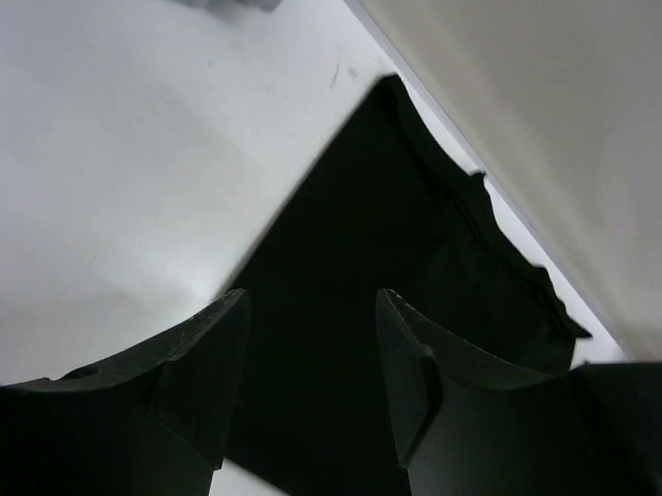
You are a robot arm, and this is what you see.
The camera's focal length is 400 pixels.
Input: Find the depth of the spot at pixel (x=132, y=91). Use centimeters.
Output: 21.6 centimetres
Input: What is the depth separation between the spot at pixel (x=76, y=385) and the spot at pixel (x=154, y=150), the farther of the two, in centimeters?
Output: 15.9 centimetres
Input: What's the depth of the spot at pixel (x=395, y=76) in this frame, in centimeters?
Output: 34.1 centimetres
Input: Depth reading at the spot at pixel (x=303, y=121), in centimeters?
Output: 28.3 centimetres
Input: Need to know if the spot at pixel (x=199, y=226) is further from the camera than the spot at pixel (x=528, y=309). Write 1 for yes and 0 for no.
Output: 0
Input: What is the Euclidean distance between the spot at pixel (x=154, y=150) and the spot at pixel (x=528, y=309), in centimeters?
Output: 40.6 centimetres
